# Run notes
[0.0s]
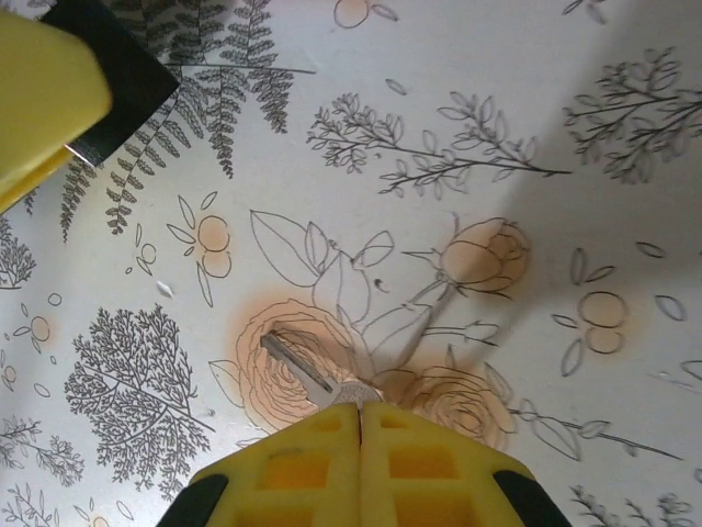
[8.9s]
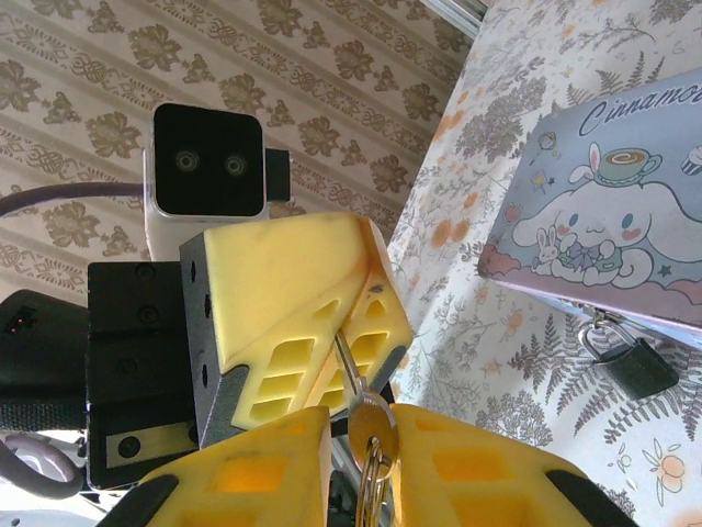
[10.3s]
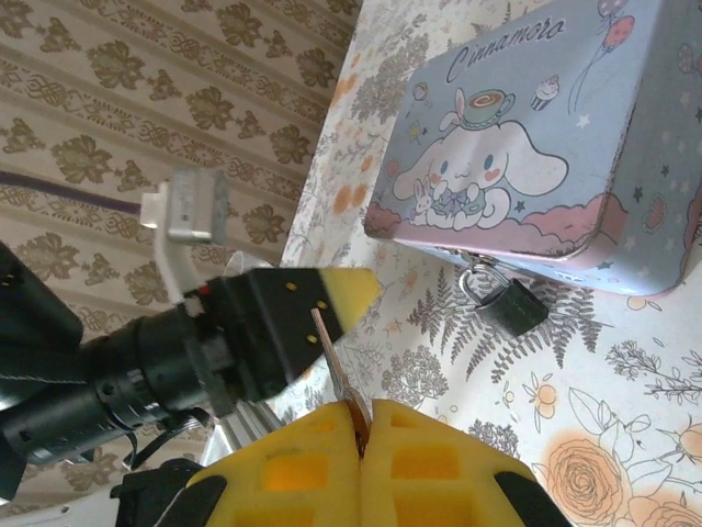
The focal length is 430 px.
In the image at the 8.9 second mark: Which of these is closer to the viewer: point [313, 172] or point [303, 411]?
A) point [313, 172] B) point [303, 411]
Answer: B
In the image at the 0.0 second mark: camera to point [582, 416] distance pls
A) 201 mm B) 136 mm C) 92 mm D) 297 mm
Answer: C
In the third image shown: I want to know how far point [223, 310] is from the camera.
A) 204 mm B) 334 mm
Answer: A
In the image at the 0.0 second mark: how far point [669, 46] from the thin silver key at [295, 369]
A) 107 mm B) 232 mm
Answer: A
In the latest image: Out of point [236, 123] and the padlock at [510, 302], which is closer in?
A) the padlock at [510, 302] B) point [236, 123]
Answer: A
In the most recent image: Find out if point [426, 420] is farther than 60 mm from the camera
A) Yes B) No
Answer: A
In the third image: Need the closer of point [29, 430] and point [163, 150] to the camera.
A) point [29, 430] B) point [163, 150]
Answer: A
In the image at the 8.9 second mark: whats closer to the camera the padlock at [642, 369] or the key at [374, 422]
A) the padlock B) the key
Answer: B
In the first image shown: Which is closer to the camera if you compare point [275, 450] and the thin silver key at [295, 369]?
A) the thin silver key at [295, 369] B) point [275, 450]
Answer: B
